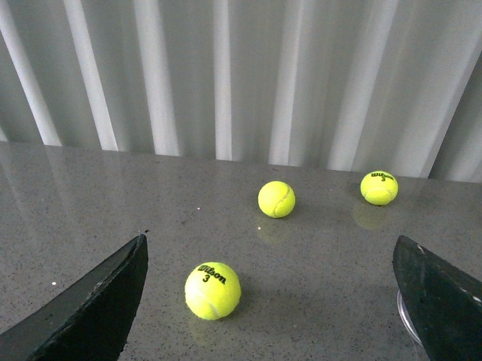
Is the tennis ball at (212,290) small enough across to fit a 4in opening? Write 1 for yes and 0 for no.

1

